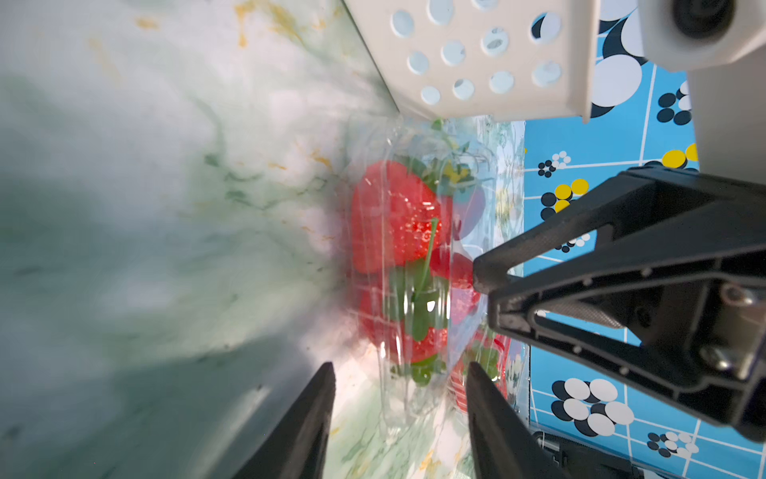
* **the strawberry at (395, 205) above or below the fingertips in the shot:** Above.
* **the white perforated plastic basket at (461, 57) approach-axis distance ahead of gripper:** 0.06 m.
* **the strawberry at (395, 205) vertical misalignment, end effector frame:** Up: 0.05 m.
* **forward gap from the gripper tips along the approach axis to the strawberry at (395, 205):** 0.03 m.
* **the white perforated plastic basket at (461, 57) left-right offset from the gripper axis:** Right: 0.03 m.
